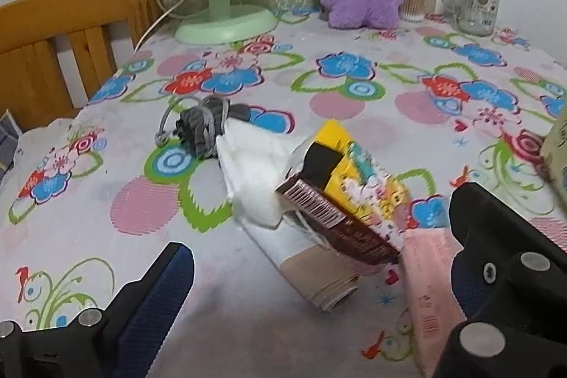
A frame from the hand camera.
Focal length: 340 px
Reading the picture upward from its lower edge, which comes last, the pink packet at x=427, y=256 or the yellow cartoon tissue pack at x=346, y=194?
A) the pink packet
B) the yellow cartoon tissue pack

B) the yellow cartoon tissue pack

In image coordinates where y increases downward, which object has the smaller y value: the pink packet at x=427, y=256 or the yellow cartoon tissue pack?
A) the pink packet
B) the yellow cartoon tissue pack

B) the yellow cartoon tissue pack

